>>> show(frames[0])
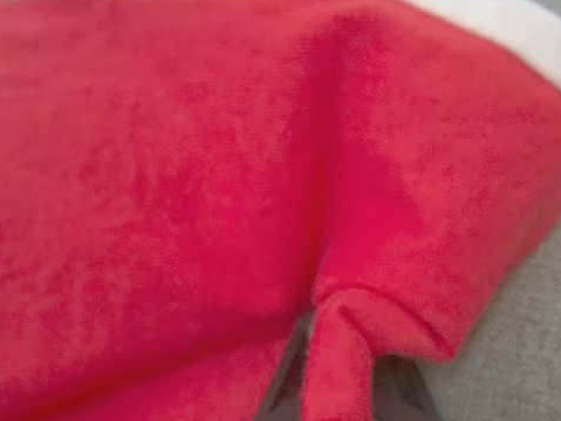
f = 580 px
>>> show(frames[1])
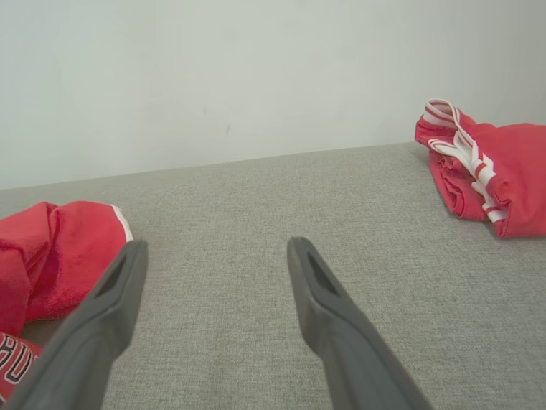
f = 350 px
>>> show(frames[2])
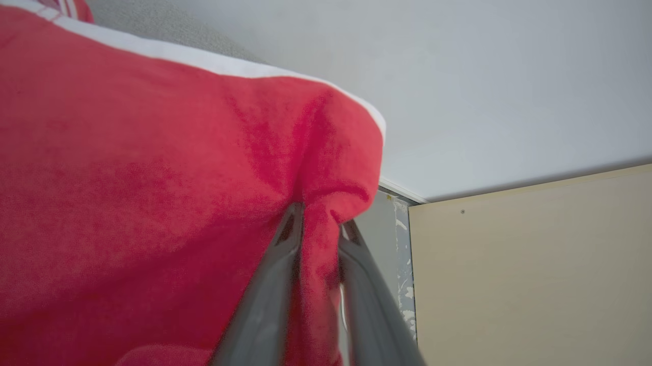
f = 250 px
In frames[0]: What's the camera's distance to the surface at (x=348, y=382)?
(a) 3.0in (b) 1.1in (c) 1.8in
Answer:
(a) 3.0in
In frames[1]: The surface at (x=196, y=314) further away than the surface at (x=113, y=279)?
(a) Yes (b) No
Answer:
(a) Yes
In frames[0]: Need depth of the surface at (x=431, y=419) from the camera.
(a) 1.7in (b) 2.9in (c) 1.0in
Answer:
(b) 2.9in
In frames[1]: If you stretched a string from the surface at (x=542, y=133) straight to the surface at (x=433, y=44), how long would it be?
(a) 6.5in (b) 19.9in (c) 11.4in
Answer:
(c) 11.4in
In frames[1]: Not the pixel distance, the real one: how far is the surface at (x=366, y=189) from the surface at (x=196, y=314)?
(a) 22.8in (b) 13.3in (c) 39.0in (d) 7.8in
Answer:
(d) 7.8in
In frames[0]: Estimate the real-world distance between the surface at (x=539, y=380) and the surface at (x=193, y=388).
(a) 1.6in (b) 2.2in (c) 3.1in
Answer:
(b) 2.2in
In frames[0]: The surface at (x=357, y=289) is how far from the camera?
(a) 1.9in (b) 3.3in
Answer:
(b) 3.3in
